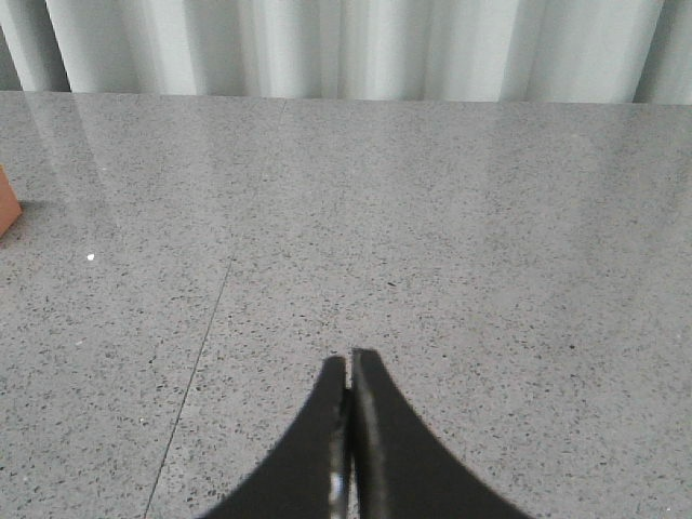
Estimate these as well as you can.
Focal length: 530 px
Operator: Say which is more distant from the camera: the surface at (557, 378) or the surface at (428, 188).
Robot: the surface at (428, 188)
Operator: Give the 3D distance separating the surface at (68, 238) and the surface at (267, 468).
Robot: 0.424 m
Operator: how far apart the surface at (497, 156) and the surface at (557, 378)
Robot: 0.293 m
Operator: How far is it from the surface at (302, 431) over to the surface at (428, 188)?
Robot: 0.439 m
Operator: Distance to the surface at (22, 129) exceeds distance to the surface at (267, 468) by how much?
Robot: 0.532 m
Operator: Say whether the surface at (68, 238) is located less than 0.8 m from the camera that shot this.
Robot: yes
